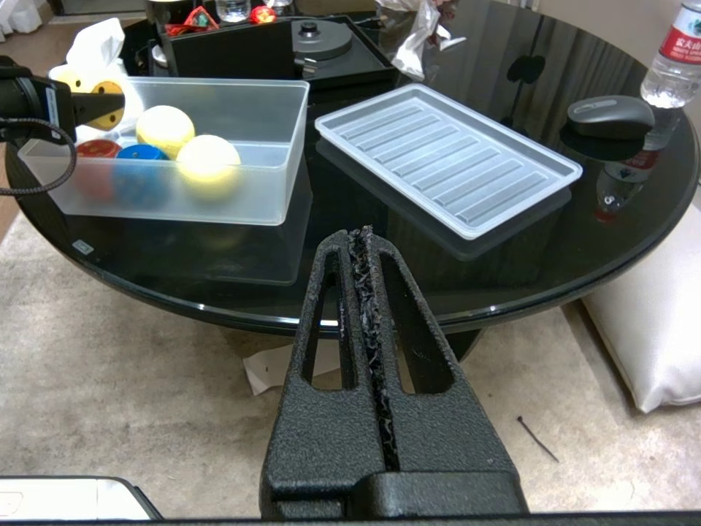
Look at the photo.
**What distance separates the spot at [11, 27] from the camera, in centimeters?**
Looks like 191.4 centimeters.

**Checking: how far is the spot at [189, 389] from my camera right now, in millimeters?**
It's 786 millimeters away.

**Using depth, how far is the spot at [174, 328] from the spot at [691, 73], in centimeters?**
Somewhere around 86.4 centimeters.

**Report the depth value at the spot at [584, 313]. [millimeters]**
I'd say 938 millimeters.

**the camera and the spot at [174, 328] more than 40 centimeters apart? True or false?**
True

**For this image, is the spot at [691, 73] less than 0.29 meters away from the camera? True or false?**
False

